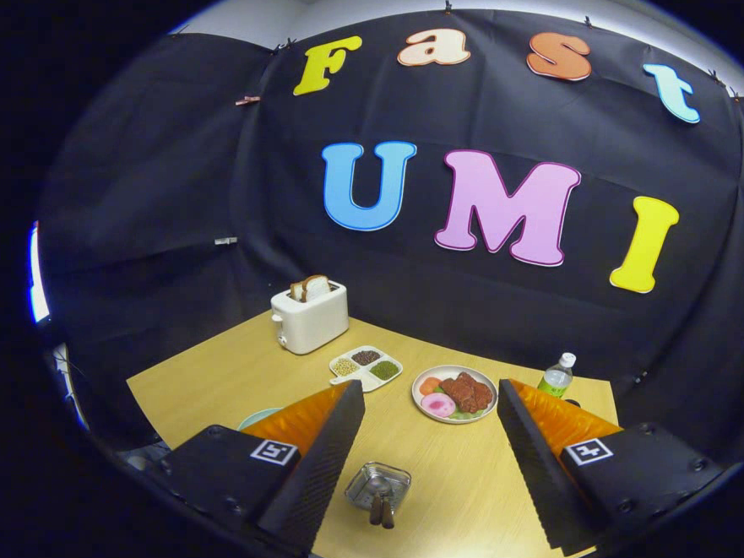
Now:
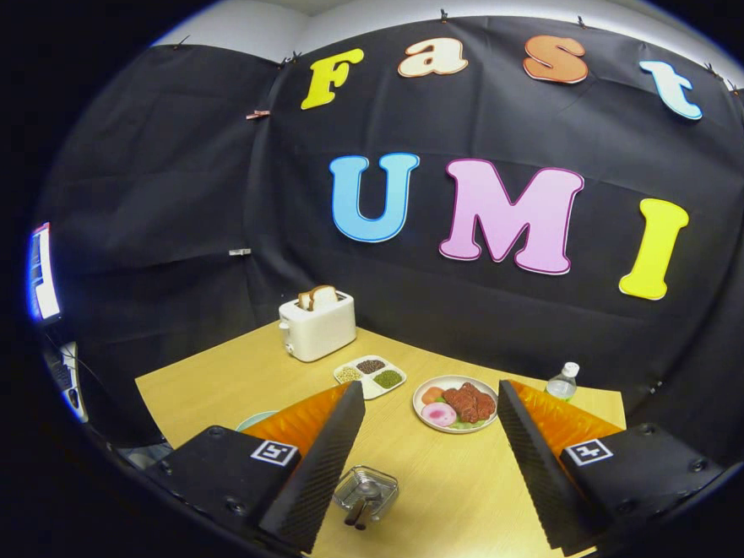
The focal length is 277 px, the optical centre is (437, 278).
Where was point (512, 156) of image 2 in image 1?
[510, 149]
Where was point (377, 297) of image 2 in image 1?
[370, 287]
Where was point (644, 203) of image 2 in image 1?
[638, 200]
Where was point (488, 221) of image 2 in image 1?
[485, 212]
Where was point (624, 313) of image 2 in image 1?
[614, 305]
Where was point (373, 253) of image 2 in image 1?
[366, 242]
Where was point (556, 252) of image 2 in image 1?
[551, 245]
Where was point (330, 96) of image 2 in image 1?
[325, 82]
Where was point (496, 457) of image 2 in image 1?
[497, 448]
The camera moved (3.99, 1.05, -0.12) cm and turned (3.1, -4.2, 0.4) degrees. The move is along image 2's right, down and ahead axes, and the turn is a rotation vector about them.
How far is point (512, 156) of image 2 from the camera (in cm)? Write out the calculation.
Same point in image 1: (510, 149)
Lens distortion: too large to triangulate
Depth ≈ 60.7 cm
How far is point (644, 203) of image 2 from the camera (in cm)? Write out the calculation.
Same point in image 1: (638, 200)
Lens distortion: too large to triangulate
Depth ≈ 53.6 cm
